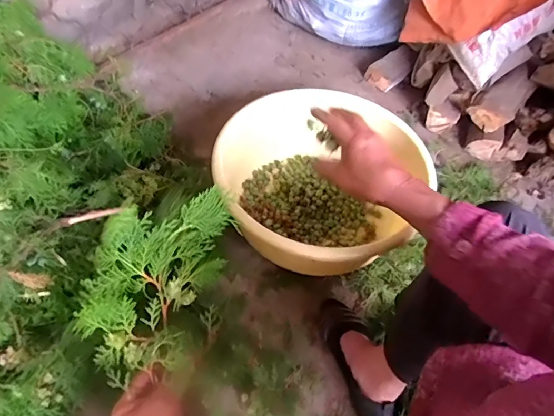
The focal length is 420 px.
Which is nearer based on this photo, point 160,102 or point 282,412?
point 282,412

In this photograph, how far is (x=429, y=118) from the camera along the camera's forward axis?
115.1 cm

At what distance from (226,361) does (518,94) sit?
960 millimetres

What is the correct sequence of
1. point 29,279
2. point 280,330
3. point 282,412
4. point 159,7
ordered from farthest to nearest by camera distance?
point 159,7, point 280,330, point 282,412, point 29,279

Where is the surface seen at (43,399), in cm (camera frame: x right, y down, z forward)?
(-37.6, 30.4, 69.8)

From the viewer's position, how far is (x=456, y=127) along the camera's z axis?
3.845 feet

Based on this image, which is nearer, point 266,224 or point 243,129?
point 266,224

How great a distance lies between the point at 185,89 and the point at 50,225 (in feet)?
2.019

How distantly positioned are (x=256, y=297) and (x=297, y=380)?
0.170 metres

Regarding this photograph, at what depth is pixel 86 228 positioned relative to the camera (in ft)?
2.732

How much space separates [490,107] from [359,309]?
2.053ft

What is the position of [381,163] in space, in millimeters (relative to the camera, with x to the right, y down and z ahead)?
(110, -49, 448)

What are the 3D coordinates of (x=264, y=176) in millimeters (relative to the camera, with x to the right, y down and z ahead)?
(-33, -81, 1041)

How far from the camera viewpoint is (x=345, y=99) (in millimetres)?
971

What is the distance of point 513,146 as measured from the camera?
1.073 meters

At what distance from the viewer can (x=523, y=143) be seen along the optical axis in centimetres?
107.4

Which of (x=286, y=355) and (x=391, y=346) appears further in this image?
(x=286, y=355)

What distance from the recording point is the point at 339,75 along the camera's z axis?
130.8 cm

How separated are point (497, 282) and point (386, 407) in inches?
16.84

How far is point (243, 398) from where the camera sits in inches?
29.09

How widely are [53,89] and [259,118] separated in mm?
454

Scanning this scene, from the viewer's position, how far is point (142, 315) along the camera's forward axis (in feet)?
1.252

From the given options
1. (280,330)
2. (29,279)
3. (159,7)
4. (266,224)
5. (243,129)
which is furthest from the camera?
(159,7)
